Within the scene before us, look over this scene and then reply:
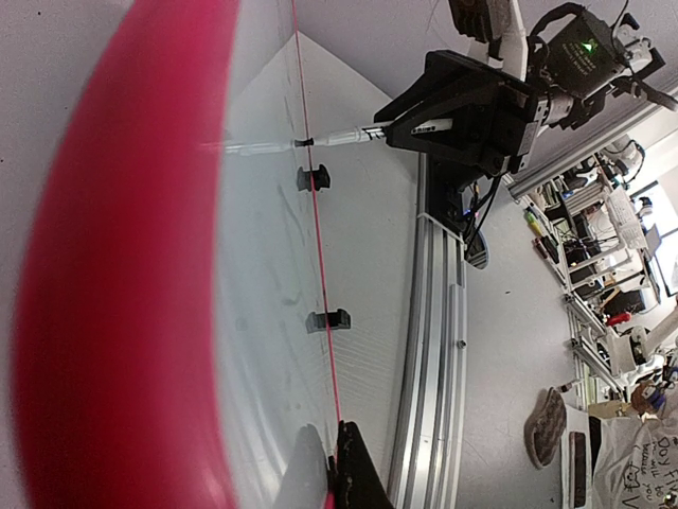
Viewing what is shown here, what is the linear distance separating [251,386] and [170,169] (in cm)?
18.5

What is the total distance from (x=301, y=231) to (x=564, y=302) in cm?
68.0

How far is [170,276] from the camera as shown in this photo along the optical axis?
0.791ft

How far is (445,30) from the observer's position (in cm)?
52.5

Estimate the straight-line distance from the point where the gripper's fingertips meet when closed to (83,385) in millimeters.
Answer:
180

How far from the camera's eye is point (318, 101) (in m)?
0.476

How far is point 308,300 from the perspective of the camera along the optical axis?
333 mm

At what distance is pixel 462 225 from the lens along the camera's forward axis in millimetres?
531

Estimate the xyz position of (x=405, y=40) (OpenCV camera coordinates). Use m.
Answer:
(0.133, -0.366, 0.559)

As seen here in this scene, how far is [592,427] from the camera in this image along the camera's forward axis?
27.84 inches

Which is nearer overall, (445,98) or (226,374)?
(445,98)

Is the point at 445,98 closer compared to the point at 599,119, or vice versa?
the point at 445,98

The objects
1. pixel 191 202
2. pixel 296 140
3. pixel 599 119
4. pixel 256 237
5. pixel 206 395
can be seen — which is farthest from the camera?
pixel 599 119

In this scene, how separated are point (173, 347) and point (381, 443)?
0.694ft

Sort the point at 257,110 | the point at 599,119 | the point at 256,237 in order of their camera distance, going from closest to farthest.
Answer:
the point at 256,237 → the point at 257,110 → the point at 599,119

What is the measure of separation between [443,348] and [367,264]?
0.439 feet

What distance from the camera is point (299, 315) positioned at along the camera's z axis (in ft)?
1.048

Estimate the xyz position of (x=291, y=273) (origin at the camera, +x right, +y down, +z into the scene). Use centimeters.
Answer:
(-3.5, 2.3, 33.4)

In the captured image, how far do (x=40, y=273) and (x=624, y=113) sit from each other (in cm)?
91.7

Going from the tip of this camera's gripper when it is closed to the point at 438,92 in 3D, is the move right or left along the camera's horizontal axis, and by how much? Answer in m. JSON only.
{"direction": "right", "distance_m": 0.069}

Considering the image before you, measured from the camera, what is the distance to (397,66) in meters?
0.601

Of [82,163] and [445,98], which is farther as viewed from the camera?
[82,163]

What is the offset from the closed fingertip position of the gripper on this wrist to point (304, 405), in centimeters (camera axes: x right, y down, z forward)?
(-2.2, 8.1, 19.1)

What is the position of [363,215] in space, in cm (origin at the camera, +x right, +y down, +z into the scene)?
(4.1, -3.9, 43.2)

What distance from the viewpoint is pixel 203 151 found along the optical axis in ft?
0.995

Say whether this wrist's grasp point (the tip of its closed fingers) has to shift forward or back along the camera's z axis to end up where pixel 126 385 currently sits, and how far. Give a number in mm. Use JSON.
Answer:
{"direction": "forward", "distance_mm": 96}

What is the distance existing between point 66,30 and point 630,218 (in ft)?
6.070
